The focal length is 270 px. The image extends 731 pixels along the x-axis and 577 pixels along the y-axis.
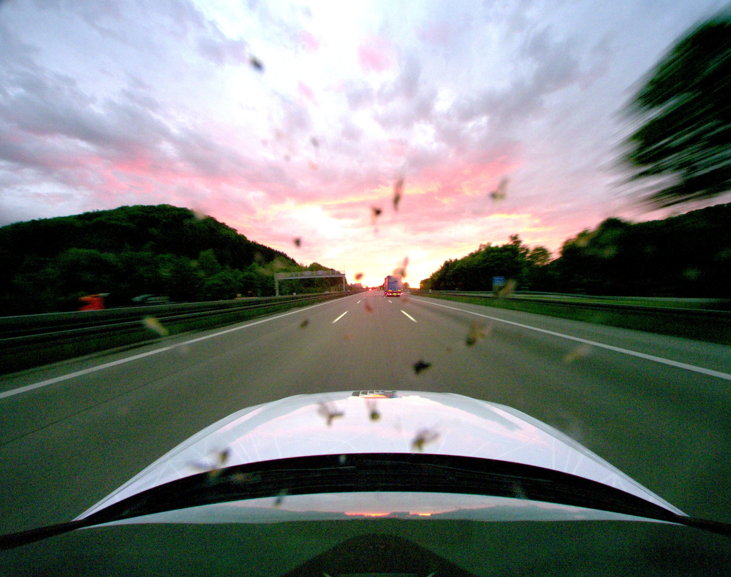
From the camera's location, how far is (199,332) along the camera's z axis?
10576 millimetres

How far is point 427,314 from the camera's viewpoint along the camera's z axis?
15.6 meters

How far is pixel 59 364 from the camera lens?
6.17m

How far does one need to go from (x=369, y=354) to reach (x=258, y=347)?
3.10m

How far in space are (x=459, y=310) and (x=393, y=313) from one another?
179 inches

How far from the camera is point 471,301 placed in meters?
26.1

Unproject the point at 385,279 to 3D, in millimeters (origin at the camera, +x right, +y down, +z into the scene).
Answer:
(3379, -1608, 59823)

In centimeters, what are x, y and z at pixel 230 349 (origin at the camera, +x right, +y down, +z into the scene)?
(-371, 164, 725)

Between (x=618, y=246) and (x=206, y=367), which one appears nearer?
(x=206, y=367)

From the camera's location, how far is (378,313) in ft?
57.4

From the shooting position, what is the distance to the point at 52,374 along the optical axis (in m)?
5.32

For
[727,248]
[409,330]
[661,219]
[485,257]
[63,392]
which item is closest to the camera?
[63,392]

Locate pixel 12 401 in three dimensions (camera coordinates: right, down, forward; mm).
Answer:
(-5184, 1642, 3963)

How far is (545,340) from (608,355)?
1.77m

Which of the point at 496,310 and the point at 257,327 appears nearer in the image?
the point at 257,327

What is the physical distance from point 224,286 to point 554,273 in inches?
3157

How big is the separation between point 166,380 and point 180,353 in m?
2.46

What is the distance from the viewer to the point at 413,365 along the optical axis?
5.36 m

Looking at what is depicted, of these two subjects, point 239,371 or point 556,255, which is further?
point 556,255

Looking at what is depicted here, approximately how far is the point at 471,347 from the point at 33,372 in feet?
31.1

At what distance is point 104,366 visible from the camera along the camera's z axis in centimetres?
580

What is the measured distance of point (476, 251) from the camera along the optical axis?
73080 mm

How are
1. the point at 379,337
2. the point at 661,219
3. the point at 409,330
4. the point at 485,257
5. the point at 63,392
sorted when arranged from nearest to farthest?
the point at 63,392
the point at 379,337
the point at 409,330
the point at 661,219
the point at 485,257
